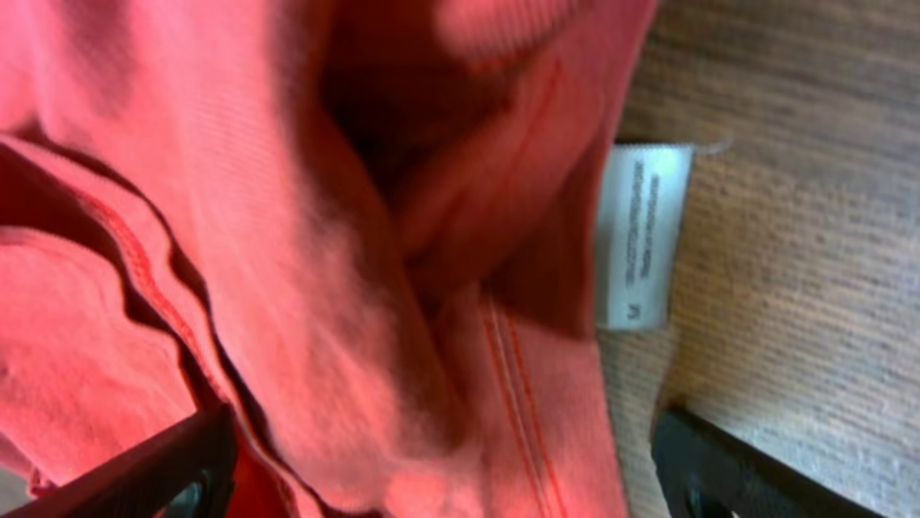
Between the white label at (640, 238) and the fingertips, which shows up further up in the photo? The white label at (640, 238) is further up in the photo.
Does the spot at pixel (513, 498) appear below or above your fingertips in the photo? In the photo, the spot at pixel (513, 498) is below the fingertips.
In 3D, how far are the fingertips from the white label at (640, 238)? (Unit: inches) Around 2.0 inches, I'd say.
